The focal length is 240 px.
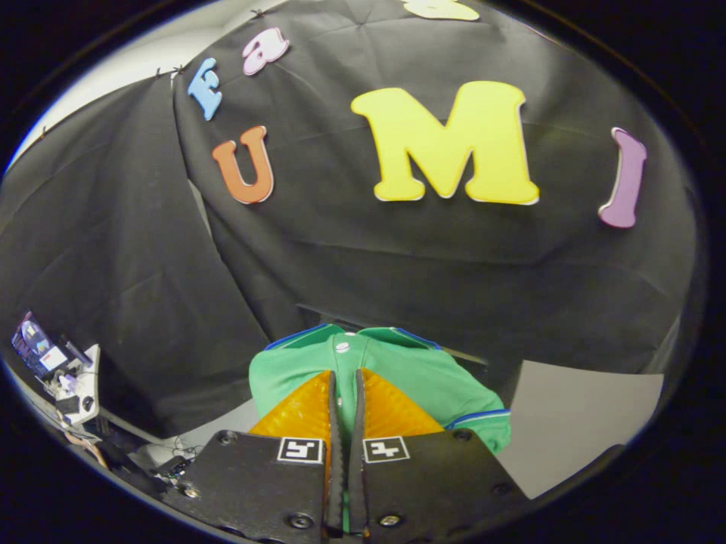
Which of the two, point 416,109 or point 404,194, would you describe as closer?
point 416,109

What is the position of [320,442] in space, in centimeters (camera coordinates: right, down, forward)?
(-1.3, 6.5, 6.0)

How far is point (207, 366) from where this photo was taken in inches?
42.34

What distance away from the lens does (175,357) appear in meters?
0.94

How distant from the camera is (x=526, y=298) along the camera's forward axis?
55.9 centimetres

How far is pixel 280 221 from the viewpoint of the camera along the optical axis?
0.79m

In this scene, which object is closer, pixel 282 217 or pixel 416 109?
pixel 416 109

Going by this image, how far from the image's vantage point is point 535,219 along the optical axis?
1.409 ft

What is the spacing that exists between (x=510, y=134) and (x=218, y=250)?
1177 millimetres

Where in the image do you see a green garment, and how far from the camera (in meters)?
[419,369], 0.136 meters

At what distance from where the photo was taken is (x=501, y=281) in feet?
1.87

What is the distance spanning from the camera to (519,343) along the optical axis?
2.133 ft

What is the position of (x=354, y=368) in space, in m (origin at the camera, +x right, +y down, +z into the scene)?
(-0.005, 0.065, 0.134)

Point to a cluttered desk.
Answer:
(58, 369)

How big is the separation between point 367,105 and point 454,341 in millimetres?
851

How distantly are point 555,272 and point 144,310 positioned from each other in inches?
61.52

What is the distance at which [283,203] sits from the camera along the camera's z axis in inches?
28.91

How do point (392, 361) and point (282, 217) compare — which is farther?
point (282, 217)

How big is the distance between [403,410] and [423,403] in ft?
0.09
